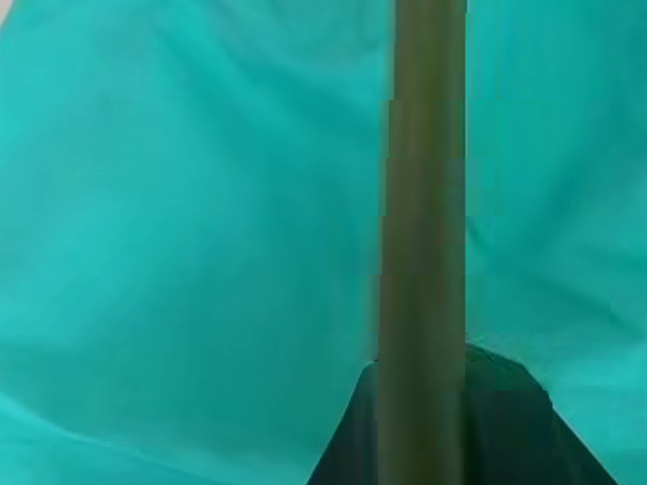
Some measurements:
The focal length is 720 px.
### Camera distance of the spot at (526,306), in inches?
5.2 inches

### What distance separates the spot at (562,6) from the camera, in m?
0.148 metres

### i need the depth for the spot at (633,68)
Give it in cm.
14.1 centimetres

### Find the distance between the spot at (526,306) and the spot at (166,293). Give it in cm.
7.7 centimetres

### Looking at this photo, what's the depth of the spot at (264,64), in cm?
16.5 centimetres

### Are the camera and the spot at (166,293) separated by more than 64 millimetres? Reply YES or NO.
YES

